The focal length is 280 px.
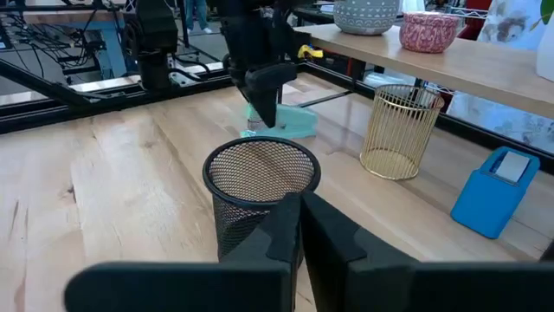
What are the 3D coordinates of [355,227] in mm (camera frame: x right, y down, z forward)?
(21, 19, 73)

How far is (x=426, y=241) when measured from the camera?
0.286m

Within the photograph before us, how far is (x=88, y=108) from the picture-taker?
0.492 metres

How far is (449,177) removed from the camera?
378 mm

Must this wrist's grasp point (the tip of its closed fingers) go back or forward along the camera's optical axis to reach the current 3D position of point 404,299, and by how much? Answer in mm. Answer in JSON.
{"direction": "back", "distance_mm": 73}

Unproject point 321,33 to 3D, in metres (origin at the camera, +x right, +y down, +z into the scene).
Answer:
(0.068, -0.185, 0.424)

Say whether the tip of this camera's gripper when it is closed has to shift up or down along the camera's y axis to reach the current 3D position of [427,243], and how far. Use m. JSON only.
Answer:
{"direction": "down", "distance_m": 0.071}

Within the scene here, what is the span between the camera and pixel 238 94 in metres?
0.600

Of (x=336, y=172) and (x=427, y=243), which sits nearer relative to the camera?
(x=427, y=243)

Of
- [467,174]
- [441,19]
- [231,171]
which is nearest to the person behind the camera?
[231,171]

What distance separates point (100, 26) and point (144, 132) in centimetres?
159.0

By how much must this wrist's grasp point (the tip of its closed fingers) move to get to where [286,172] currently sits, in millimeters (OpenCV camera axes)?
(-1, -2, 151)

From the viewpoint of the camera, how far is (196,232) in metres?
0.287

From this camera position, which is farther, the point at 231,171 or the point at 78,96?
the point at 78,96

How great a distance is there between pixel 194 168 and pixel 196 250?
13.5 centimetres

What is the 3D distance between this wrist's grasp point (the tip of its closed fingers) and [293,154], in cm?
14.0

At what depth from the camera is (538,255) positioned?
0.276 m

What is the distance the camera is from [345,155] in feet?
1.362

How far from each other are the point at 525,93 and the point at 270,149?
0.723ft

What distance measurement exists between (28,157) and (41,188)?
9.0 cm

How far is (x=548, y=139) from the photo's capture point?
43.19 inches

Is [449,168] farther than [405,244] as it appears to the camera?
Yes

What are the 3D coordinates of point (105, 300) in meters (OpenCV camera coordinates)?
(-0.022, 0.018, 0.035)

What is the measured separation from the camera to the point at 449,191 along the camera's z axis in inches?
13.91

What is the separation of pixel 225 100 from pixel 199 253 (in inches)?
14.49

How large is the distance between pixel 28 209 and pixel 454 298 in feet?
1.325

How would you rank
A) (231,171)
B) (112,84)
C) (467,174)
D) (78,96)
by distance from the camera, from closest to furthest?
(231,171)
(467,174)
(78,96)
(112,84)
